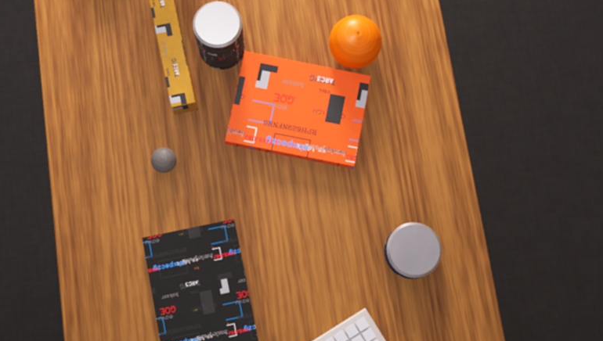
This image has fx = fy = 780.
Operator: depth from camera for the ball @ (164, 159)
Report lengths in feet.
Robot: Approximately 3.9 feet
Operator: How far does the camera sit from the can @ (219, 34)? Report lengths in feet.
Robot: Approximately 3.8 feet
Operator: Estimate how far the can @ (219, 34) lies from the box @ (172, 52) in the physical scene. Report lengths in feet.
Robot: Approximately 0.3 feet
Operator: The box @ (172, 52) — depth? Report lengths in feet.
Robot: Approximately 4.0 feet
Operator: The spot at (27, 34) and the spot at (360, 66): which is further from the camera?
Robot: The spot at (27, 34)
Operator: Which sits in front relative to the camera, the spot at (555, 236) or the spot at (271, 44)?
Robot: The spot at (271, 44)
